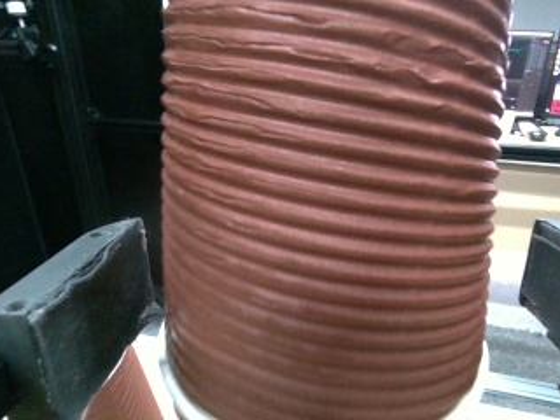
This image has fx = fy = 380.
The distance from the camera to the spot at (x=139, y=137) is 1.30 m.
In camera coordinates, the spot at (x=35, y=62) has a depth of 1.18 m.
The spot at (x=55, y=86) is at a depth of 1.24 m.
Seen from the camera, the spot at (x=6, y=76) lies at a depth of 1.13 m.
